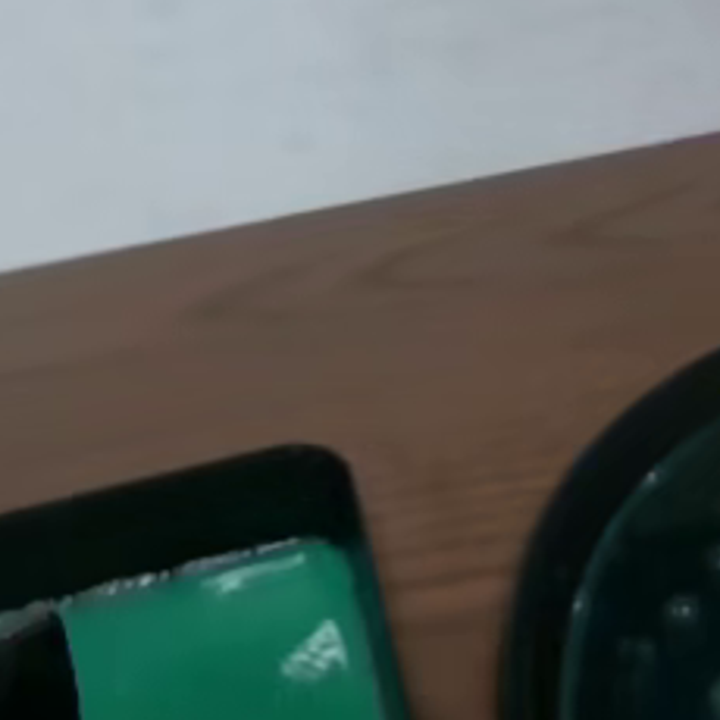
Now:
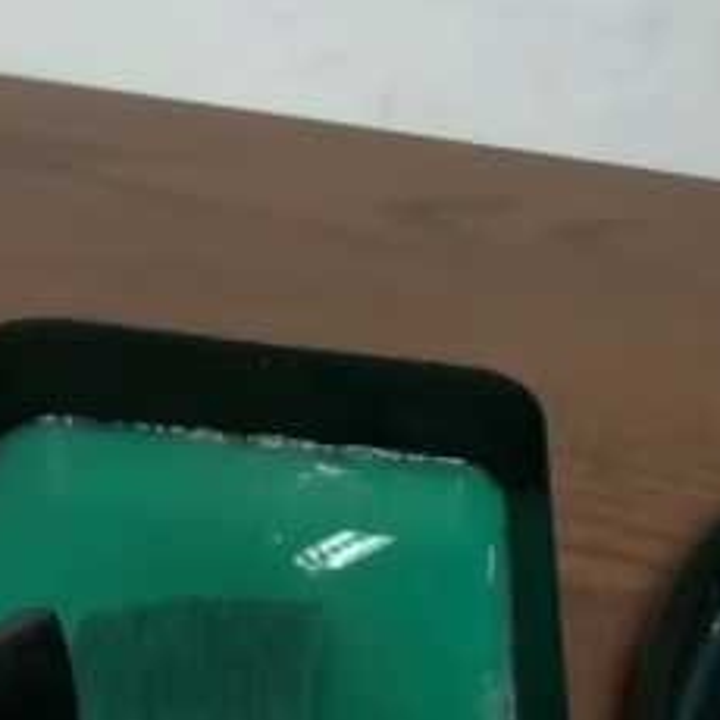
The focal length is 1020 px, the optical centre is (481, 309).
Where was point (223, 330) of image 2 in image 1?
[41, 496]
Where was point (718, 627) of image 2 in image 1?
[579, 607]
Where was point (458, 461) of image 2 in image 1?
[294, 540]
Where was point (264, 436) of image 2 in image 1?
[98, 587]
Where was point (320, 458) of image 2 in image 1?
[157, 588]
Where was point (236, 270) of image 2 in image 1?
[42, 432]
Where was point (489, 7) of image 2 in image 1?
[218, 91]
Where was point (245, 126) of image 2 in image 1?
[24, 285]
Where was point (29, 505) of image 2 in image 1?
out of view
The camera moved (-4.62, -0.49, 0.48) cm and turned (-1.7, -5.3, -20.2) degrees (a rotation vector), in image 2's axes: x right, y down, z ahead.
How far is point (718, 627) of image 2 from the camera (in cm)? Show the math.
Same point in image 1: (579, 607)
Lens distortion: small
Without the rotation = (579, 607) rotated by (1.7, 5.3, 20.2) degrees = (568, 609)
Disparity in x = 568 − 718 = -150 px
Pixels from centre = 568 − 481 = 87 px
Depth = (focal length × move right − pixels from centre × move ahead) / disparity = (1020 × (-4.62) − 87 × 0.48) / (-150) = (-4712.4 − 41.76) / (-150) = -4754.16 / (-150) = 31.7 cm
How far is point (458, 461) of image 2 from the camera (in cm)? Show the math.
Same point in image 1: (294, 540)
Lens distortion: small
Without the rotation = (294, 540) rotated by (1.7, 5.3, 20.2) degrees = (328, 445)
Disparity in x = 328 − 458 = -130 px
Pixels from centre = 328 − 481 = -153 px
Depth = (focal length × move right − pixels from centre × move ahead) / disparity = (1020 × (-4.62) − (-153) × 0.48) / (-130) = (-4712.4 − (-73.44)) / (-130) = -4638.96 / (-130) = 35.7 cm
